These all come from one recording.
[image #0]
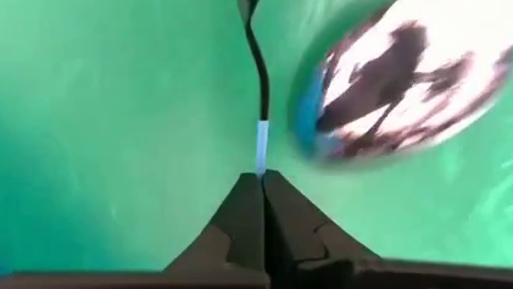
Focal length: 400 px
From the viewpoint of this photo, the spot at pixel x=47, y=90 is 11.8 cm away.
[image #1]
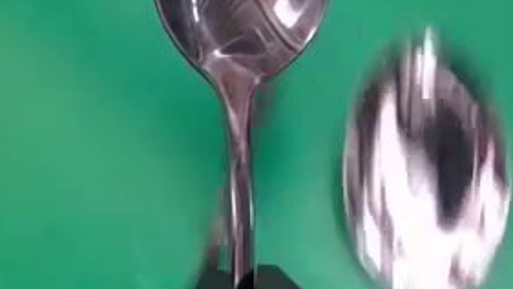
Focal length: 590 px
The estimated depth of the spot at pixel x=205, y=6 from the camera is 12.3 cm.
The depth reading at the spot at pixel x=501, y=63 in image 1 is 19.4 cm.
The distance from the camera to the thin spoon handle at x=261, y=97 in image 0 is 12.1 cm.
